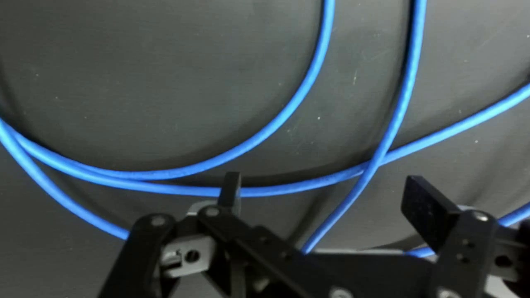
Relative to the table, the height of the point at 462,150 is 0 cm.
